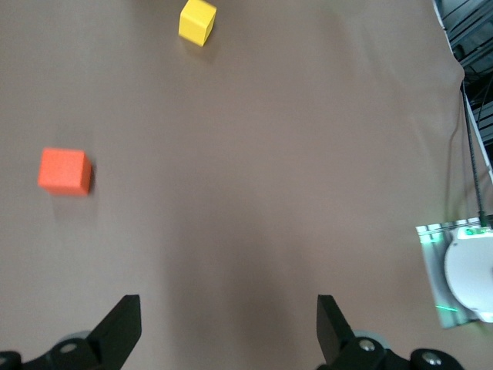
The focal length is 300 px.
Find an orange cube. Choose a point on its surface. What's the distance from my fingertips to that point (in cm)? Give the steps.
Where the fingertips would meet: pixel (230, 301), depth ≈ 16.4 cm
Orange cube: pixel (65, 167), depth ≈ 39.0 cm
Ahead = object depth − fingertip depth = 39.0 − 16.4 = 22.6 cm
Right of the fingertips ≈ -23.0 cm
Down from the fingertips ≈ -8.9 cm
Distance = √(ahead² + right² + down²) = √(22.6² + (-23.0)² + (-8.9)²) = 33.5 cm
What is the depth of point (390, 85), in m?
0.676
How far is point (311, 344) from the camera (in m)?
0.472
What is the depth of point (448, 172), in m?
0.659
